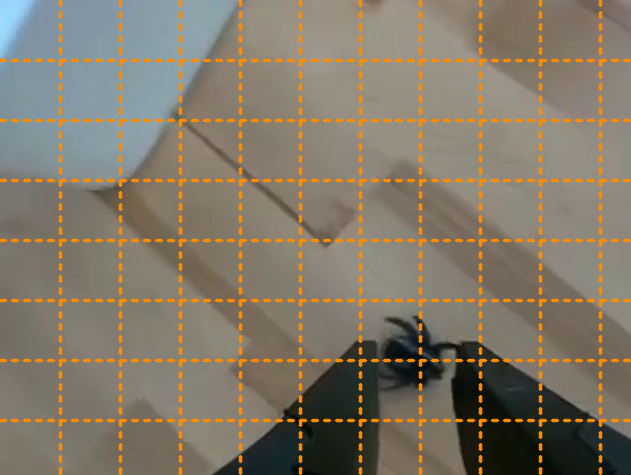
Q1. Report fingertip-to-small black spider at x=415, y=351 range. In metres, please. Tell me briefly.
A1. Close to 0.086 metres.

